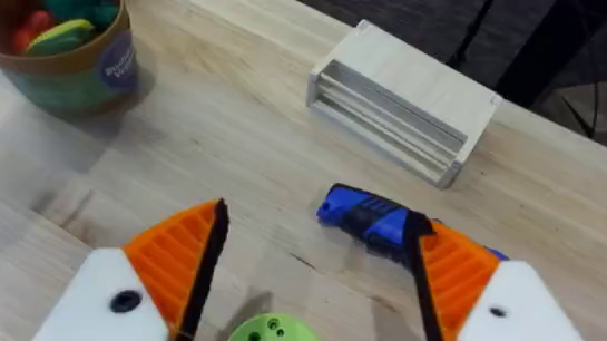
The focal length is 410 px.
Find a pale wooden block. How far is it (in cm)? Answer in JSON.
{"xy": [405, 100], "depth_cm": 42.3}
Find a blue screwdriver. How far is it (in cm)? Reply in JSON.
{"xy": [375, 217], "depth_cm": 37.8}
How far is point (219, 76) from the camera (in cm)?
48.4
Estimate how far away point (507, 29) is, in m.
1.96
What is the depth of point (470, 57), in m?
1.86
